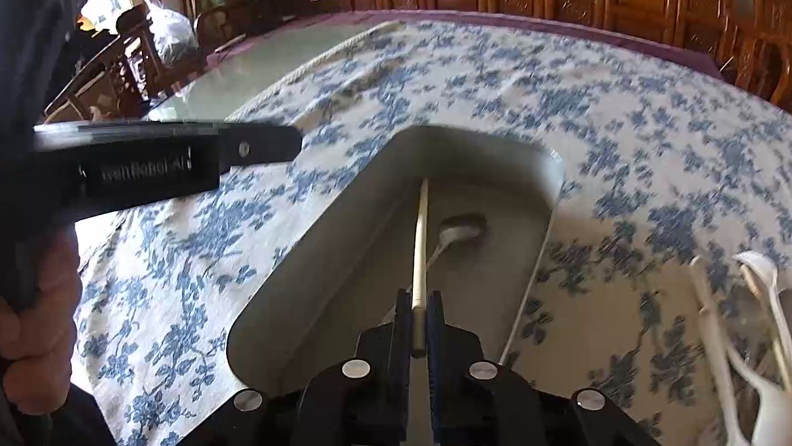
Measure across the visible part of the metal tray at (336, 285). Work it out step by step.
True span ≈ 13.3 cm
Opposite edges: (327, 209), (505, 354)
Span in the image = √((505 - 327)² + (354 - 209)²) = 230 px
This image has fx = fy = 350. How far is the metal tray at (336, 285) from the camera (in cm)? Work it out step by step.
Depth = focal length · true span / span in the image = 350 · 13.3 / 230 = 20.2 cm
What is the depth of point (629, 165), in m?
0.277
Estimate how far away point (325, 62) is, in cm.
54.7
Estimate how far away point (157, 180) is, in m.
0.077
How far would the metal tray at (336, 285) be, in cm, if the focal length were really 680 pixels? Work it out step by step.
Depth = focal length · true span / span in the image = 680 · 13.3 / 230 = 39.3 cm
